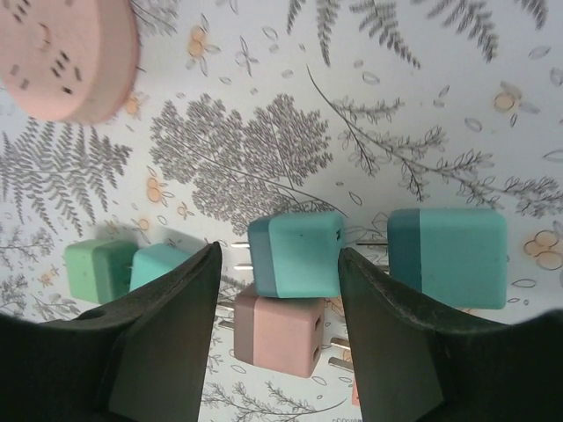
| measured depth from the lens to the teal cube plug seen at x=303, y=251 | 6.6 inches |
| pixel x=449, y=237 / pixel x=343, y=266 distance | 1.8 inches |
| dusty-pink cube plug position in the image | x=279, y=332 |
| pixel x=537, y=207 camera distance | 5.9 inches |
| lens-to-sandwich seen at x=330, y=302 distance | Can't see any sandwich |
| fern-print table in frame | Yes |
